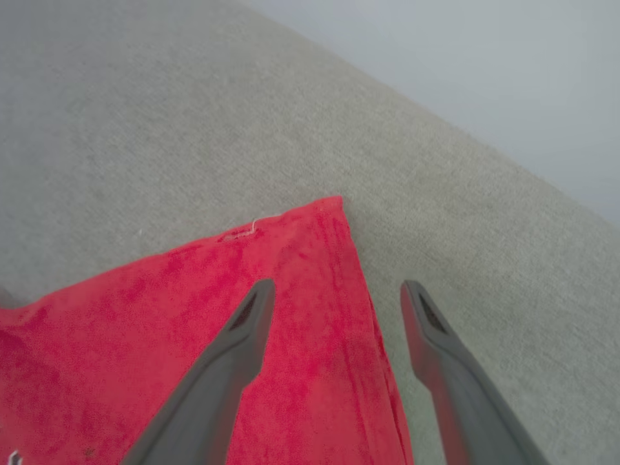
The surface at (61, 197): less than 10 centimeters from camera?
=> nope
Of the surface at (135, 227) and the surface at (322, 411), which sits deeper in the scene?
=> surface at (135, 227)
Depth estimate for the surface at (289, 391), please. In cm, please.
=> 18
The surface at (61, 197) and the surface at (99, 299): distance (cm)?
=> 9
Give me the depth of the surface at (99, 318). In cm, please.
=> 19
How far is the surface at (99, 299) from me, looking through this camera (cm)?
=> 20
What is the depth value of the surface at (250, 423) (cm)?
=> 17
